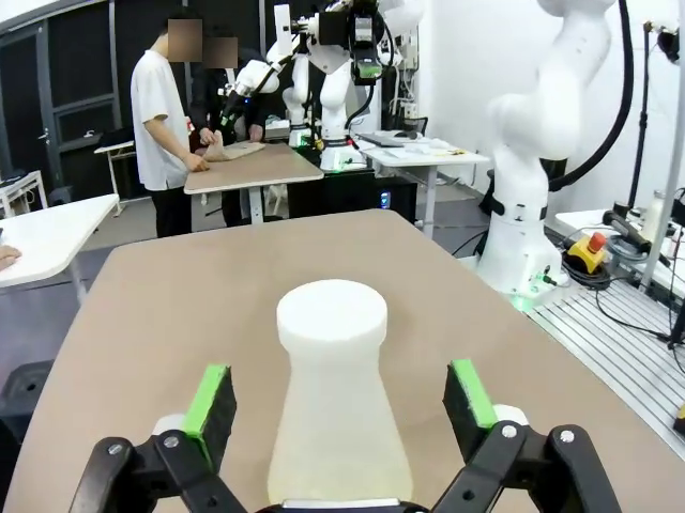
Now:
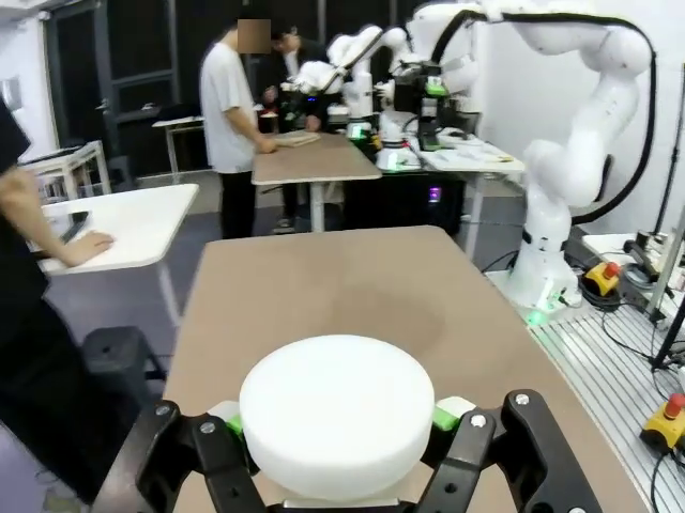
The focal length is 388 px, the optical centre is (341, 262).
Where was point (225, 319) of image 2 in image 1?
[118, 329]
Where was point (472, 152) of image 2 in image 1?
[420, 148]
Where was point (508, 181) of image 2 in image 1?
[460, 184]
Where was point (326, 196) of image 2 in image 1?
[272, 211]
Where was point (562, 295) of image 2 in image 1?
[546, 274]
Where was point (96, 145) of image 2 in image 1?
[37, 175]
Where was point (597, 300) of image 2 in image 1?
[585, 279]
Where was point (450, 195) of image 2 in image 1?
[400, 199]
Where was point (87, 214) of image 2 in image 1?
[1, 232]
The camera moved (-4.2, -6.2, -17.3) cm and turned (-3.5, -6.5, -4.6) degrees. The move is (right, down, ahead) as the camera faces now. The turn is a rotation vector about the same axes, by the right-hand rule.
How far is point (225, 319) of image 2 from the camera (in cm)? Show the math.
Same point in image 1: (118, 329)
Lens distortion: too large to triangulate
Estimated depth: about 65.5 cm
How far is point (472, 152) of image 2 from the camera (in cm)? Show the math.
Same point in image 1: (420, 148)
Lens distortion: too large to triangulate
Estimated depth: about 212.3 cm
